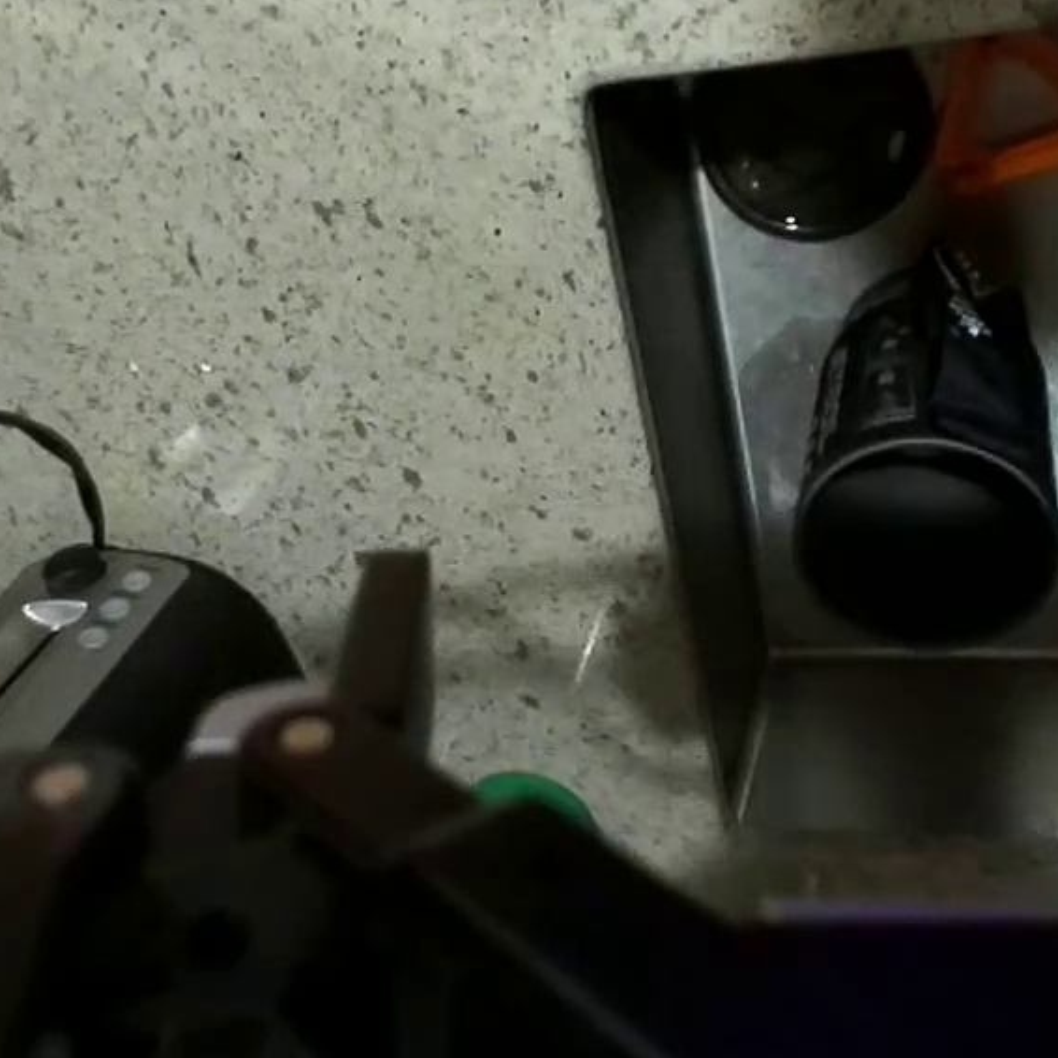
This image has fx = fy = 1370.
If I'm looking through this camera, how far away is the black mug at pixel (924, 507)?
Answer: The black mug at pixel (924, 507) sits about 54.3 centimeters away.
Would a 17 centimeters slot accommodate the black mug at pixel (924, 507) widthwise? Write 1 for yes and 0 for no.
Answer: 1
